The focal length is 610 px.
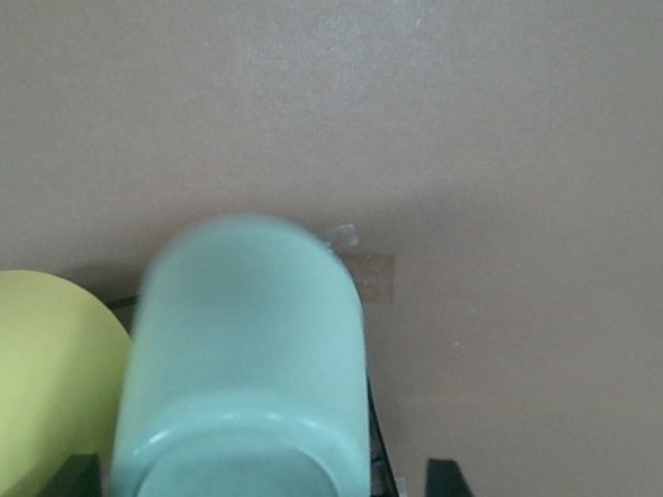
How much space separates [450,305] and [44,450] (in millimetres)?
197

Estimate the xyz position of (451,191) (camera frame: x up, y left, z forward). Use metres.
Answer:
(0.027, -0.055, 0.284)

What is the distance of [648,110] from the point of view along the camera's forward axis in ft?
0.933

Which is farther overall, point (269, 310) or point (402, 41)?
point (402, 41)

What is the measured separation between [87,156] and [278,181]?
0.285 feet

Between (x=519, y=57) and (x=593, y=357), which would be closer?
(x=519, y=57)

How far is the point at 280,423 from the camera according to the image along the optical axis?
12.7cm

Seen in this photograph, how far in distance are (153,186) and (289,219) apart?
6.4 cm

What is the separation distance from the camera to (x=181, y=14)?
0.262m

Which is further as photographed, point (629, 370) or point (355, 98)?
point (629, 370)

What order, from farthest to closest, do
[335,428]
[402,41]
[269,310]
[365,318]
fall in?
[365,318], [402,41], [269,310], [335,428]

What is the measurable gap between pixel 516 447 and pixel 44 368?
23.7 cm

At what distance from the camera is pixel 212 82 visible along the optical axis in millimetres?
268

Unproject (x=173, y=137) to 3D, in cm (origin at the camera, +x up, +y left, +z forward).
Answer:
(5.0, 7.1, 27.1)

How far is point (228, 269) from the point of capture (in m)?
0.166

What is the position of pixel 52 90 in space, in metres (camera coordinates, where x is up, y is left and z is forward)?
(0.070, 0.123, 0.264)

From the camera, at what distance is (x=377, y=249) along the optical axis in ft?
0.940

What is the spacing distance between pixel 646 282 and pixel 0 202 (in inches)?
12.07

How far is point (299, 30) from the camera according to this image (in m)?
0.267

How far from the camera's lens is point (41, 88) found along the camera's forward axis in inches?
10.37

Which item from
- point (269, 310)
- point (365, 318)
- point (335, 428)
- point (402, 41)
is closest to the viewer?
point (335, 428)

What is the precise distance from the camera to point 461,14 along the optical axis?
10.67 inches

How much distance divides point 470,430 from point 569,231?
0.356ft
